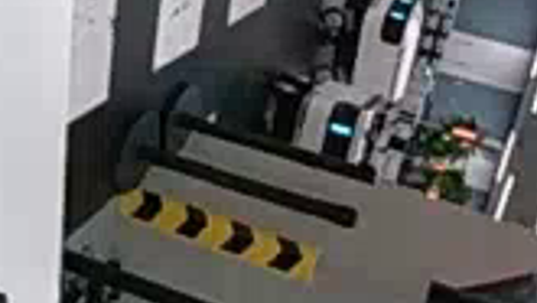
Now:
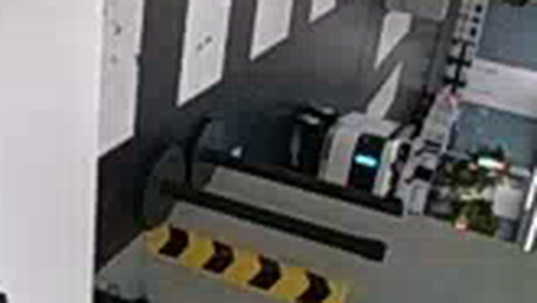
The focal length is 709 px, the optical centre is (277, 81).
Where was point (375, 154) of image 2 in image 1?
[350, 123]
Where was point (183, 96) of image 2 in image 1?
[159, 60]
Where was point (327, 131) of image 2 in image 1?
[302, 99]
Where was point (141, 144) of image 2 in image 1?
[115, 108]
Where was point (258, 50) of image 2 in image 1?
[235, 17]
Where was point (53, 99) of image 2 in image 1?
[22, 55]
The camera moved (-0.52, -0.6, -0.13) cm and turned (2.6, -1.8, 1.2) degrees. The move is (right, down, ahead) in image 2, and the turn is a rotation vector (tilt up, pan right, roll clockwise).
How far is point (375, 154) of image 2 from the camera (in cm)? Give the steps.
Match in image 1: (350, 123)
Lens distortion: small
With the camera's turn undone = (350, 123) rotated by (-2.6, 1.8, -1.2) degrees = (374, 154)
Shift in x = 374 - 375 = -1 px, too small to triangulate
Depth: about 416.8 cm
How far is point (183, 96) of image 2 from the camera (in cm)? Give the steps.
Match in image 1: (159, 60)
Lens distortion: small
With the camera's turn undone = (159, 60) rotated by (-2.6, 1.8, -1.2) degrees = (182, 94)
Shift in y = 94 - 96 = -2 px, too small to triangulate
Depth: about 274.3 cm
